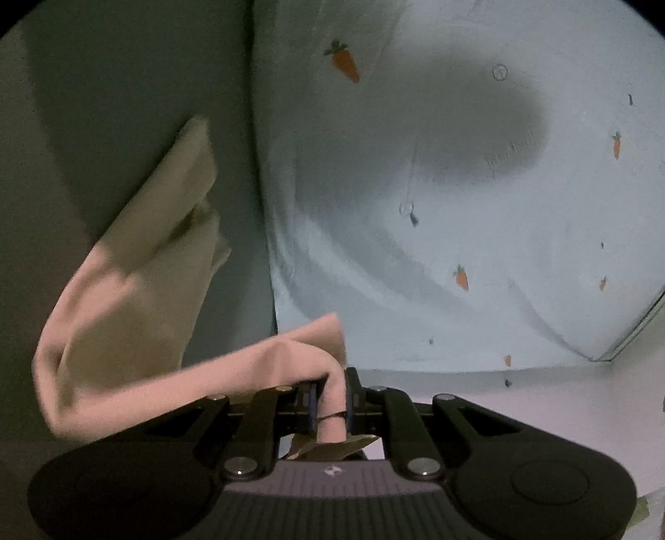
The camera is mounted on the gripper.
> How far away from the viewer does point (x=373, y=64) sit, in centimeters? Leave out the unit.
33.8
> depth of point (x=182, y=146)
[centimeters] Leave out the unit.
25.7
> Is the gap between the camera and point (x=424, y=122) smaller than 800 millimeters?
yes
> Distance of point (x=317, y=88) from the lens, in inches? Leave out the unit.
14.8
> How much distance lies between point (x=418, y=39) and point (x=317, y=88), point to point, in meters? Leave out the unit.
0.164
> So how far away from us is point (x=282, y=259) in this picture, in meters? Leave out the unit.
0.663
